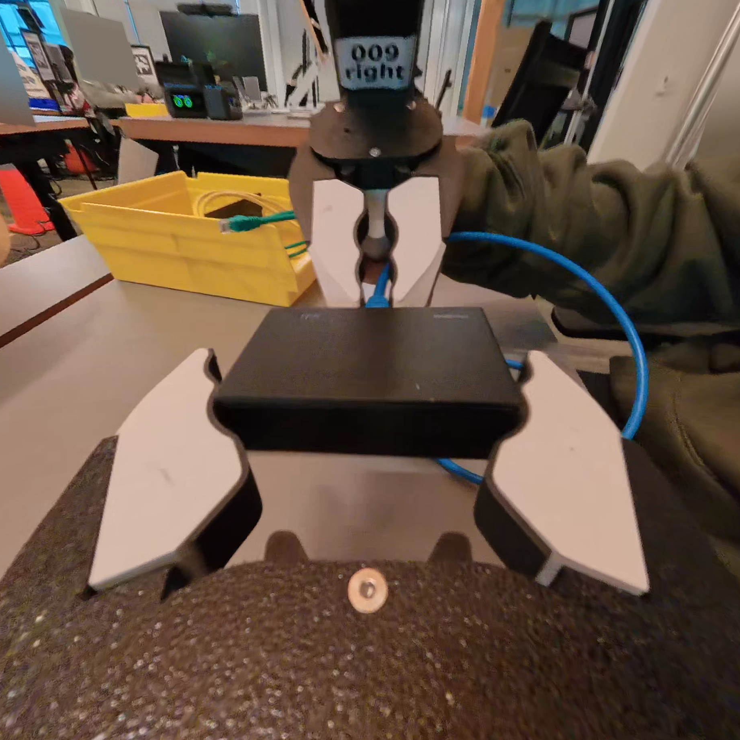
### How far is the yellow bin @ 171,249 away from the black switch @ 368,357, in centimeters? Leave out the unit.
39.6

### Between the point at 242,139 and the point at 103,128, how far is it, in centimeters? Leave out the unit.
371.5

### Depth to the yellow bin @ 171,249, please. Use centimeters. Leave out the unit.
38.5

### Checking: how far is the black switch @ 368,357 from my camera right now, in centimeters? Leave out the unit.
10.0

